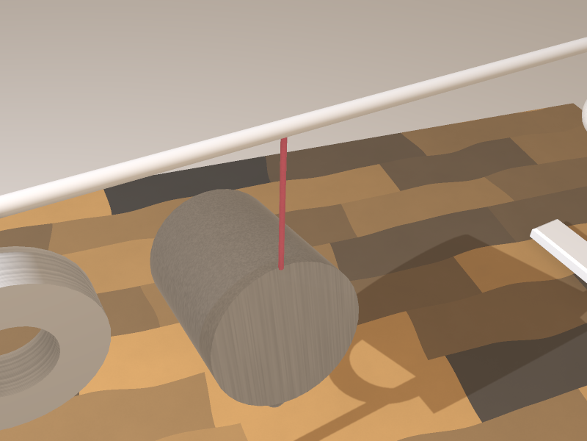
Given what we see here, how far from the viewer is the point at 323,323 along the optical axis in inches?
12.06

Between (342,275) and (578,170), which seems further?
(578,170)

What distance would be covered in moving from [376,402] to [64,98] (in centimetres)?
212.3

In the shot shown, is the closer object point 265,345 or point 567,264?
point 265,345

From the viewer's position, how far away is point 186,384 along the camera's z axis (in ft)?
1.417

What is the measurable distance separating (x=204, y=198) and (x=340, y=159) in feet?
1.010

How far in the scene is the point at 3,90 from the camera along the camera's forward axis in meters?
2.313

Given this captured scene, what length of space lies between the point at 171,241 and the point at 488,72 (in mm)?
176

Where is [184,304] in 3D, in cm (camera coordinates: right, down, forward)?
(-5.3, 4.1, 30.8)

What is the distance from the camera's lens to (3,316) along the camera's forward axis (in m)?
0.197

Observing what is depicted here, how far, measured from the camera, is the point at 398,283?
0.509 m

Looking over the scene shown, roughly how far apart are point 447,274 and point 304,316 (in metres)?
0.251

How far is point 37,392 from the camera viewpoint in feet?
0.733

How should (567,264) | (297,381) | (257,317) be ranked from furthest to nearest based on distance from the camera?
(567,264) → (297,381) → (257,317)

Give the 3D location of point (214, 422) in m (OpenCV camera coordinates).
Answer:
(-0.051, 0.130, 0.410)

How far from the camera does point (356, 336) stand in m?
0.467

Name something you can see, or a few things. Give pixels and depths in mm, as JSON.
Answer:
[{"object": "mug", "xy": [252, 300], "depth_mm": 280}]

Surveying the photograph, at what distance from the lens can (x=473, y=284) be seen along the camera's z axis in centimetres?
51.1
